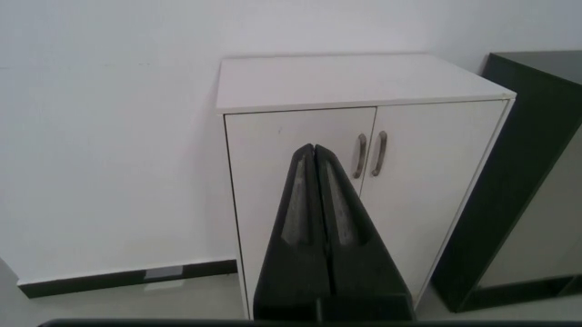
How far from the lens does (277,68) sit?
0.63 m

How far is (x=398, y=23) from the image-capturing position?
0.70m

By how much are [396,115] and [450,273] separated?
760 mm

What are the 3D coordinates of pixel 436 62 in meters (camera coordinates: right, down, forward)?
(0.345, -0.247, 0.696)

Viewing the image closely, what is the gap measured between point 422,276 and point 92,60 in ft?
3.30

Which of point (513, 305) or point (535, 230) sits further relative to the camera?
point (513, 305)

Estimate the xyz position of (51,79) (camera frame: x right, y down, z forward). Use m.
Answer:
(-0.519, -0.190, 0.639)

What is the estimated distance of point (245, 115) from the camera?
18.54 inches

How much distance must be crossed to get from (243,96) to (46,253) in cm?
89.4

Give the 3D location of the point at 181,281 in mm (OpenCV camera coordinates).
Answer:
(-395, 417, 1075)

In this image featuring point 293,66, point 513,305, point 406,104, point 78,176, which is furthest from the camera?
point 513,305

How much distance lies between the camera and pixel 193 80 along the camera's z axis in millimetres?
694

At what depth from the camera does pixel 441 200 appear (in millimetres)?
684

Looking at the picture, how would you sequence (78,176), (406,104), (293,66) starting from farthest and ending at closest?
(78,176) > (293,66) > (406,104)

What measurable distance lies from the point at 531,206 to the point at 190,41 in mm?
895

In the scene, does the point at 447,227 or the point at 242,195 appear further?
the point at 447,227

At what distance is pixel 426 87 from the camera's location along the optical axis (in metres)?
0.55

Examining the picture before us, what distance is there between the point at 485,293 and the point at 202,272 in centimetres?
97.6

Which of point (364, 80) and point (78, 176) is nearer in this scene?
point (364, 80)

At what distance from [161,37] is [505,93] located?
2.259ft

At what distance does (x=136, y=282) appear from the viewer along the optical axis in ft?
3.44

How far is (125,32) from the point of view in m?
0.61

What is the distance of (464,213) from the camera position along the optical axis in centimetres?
91.3
